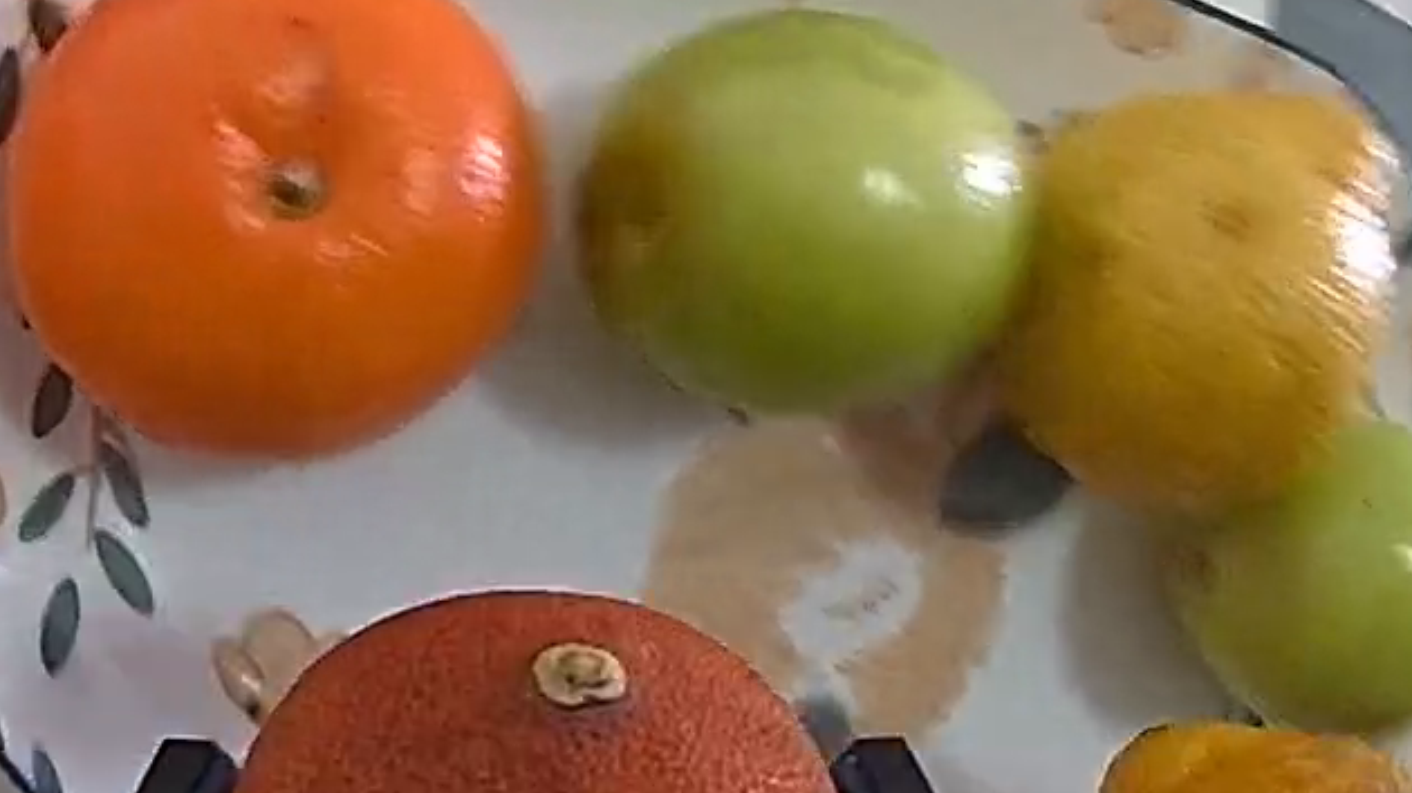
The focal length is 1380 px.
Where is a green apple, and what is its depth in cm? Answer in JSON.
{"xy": [803, 216], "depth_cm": 15.3}
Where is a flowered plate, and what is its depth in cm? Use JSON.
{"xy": [93, 590], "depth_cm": 17.4}
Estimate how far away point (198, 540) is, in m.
0.182
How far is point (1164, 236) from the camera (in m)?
0.163
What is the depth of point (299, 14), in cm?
13.7
